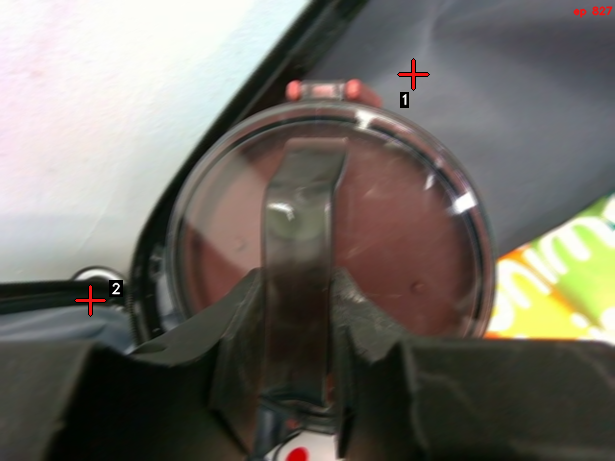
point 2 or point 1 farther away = point 2
